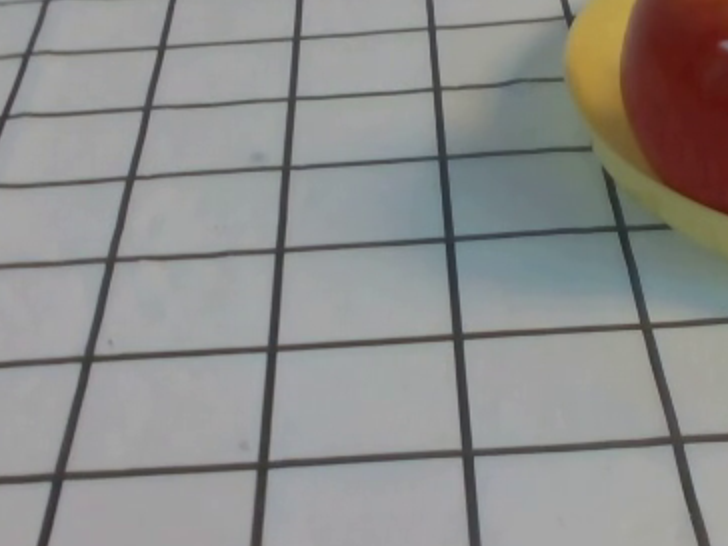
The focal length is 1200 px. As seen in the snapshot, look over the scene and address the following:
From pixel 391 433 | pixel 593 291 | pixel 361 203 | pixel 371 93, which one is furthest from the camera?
pixel 371 93

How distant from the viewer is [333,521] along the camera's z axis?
271 millimetres

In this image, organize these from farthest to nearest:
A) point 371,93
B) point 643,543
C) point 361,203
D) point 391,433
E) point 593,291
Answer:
point 371,93, point 361,203, point 593,291, point 391,433, point 643,543

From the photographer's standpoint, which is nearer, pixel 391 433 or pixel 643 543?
pixel 643 543

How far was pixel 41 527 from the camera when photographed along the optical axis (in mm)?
277

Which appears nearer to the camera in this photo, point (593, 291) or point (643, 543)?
point (643, 543)

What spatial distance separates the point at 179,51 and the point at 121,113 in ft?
0.135

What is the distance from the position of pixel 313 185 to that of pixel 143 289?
2.50 inches

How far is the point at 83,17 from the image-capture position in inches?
18.32

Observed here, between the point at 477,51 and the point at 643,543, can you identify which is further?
the point at 477,51

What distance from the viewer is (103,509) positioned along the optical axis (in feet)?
0.918

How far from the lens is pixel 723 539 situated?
25.7cm

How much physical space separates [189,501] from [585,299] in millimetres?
116

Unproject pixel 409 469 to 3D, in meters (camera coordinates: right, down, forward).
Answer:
(0.010, 0.046, 0.280)

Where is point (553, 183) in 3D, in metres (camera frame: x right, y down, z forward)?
(0.056, -0.027, 0.358)

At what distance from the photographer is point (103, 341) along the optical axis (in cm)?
32.4

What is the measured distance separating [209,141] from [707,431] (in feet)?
0.623

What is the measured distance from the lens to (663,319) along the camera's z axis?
1.015 ft

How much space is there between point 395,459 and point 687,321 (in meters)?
0.086

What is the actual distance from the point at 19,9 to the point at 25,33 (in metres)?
0.020

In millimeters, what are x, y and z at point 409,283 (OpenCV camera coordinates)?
(12, 3, 330)

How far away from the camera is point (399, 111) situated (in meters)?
0.396

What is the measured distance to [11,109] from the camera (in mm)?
419
